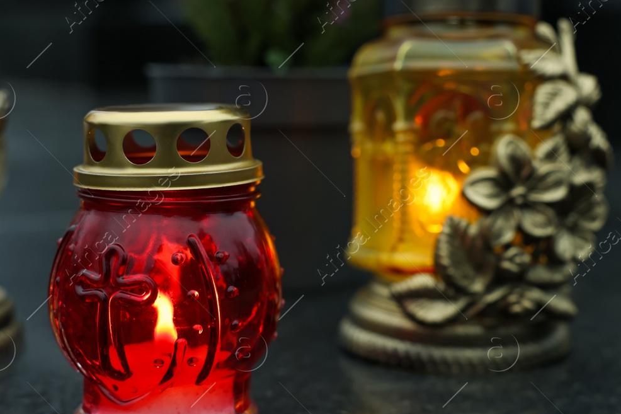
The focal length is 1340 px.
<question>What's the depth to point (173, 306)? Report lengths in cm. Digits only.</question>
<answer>47.7</answer>
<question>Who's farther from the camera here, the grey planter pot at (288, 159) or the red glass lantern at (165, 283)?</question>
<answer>grey planter pot</answer>
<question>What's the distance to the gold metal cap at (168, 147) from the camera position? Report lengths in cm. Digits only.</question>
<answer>47.0</answer>
